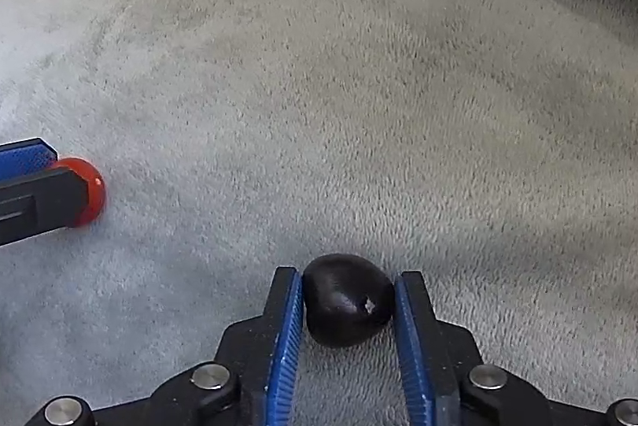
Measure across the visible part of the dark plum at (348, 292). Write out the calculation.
Actual span ≈ 2.5 cm
Edges: (348, 254), (348, 347)
Span in the image = 347 - 254 = 93 px
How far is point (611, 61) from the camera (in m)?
0.140
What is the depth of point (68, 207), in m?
0.133
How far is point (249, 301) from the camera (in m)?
0.140
